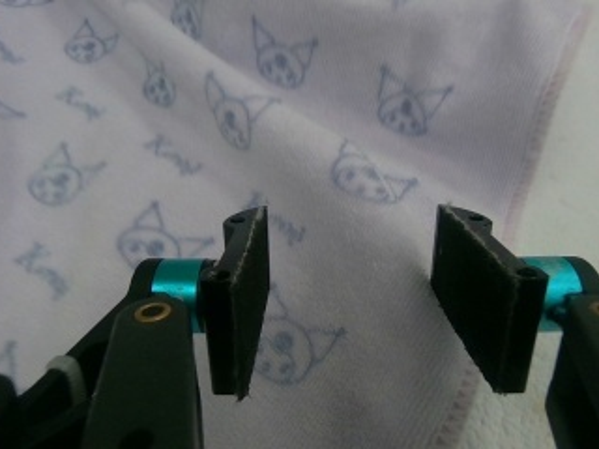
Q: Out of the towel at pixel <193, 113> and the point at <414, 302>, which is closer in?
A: point at <414, 302>
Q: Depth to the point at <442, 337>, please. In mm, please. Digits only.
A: 95
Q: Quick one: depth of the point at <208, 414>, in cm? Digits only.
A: 9.1
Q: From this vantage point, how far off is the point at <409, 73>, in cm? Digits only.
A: 15.1
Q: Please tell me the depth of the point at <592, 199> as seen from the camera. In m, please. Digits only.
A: 0.141
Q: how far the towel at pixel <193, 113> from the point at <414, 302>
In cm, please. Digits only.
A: 10.7
